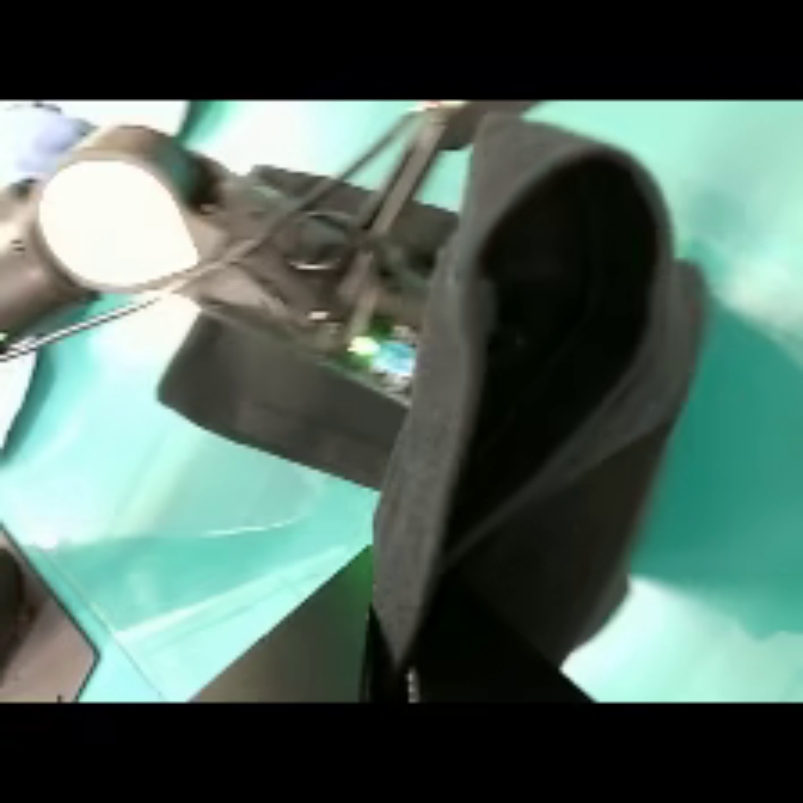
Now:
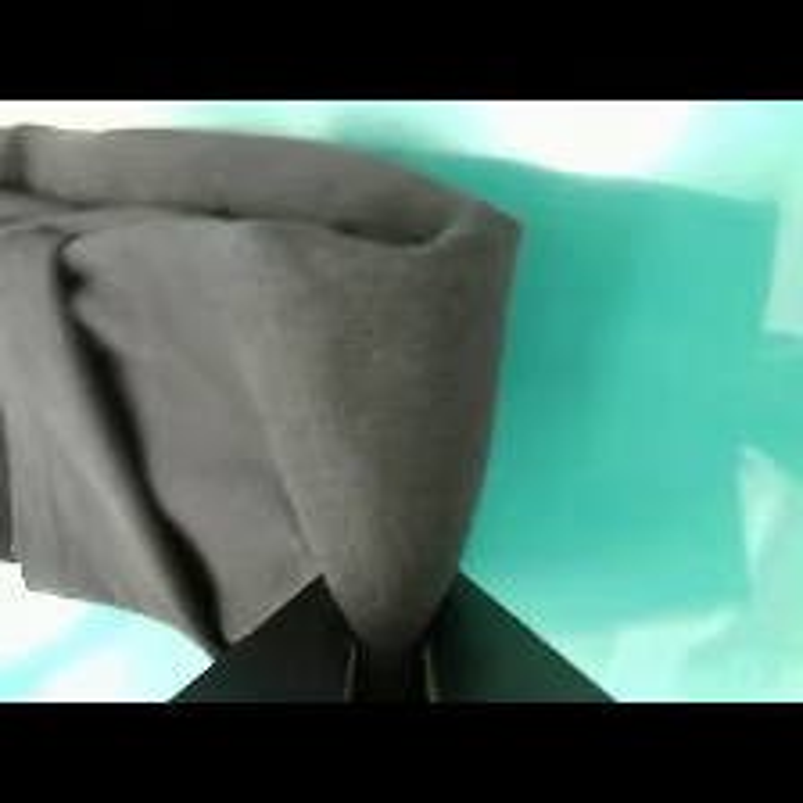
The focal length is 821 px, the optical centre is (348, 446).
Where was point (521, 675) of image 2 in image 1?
on the gripper
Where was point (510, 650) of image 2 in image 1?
on the gripper
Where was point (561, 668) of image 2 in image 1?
on the gripper
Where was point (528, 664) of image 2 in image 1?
on the gripper
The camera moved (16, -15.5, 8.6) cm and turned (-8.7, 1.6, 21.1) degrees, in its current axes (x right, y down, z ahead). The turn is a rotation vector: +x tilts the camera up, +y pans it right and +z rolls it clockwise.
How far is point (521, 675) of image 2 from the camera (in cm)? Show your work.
Same point in image 1: it moves with the camera, so can't triangulate
Estimated depth ≈ 11.2 cm
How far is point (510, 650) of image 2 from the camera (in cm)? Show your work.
Same point in image 1: it moves with the camera, so can't triangulate
Estimated depth ≈ 12.0 cm
